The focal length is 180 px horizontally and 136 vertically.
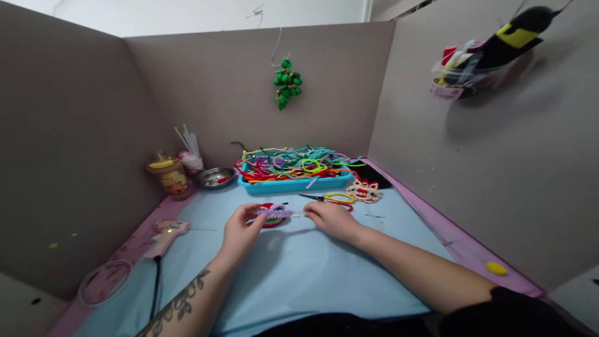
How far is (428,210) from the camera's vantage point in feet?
1.716

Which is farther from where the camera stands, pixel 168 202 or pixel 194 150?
pixel 194 150

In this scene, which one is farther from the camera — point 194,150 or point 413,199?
point 194,150

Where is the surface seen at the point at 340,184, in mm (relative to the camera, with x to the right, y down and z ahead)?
(134, 68, 618)

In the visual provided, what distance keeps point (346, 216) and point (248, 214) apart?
0.668 feet

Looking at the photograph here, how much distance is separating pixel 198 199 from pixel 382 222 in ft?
1.784

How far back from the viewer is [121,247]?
0.400m

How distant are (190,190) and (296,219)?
0.377 meters

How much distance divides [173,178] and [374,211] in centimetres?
58.0

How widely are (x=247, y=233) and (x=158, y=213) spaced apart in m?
0.366

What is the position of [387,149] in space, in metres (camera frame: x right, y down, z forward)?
(0.313, -0.093, 0.673)

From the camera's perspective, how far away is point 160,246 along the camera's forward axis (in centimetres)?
38.9

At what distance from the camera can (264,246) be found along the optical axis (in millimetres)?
409

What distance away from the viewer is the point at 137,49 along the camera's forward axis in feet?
1.394

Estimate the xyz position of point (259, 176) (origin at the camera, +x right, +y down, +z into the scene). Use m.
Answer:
(-0.136, 0.034, 0.591)

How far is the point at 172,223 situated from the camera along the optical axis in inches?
17.74

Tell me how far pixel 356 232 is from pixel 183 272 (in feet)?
1.143

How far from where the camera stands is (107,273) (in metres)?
0.353

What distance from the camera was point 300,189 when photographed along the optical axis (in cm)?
60.8

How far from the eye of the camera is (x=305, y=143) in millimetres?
754
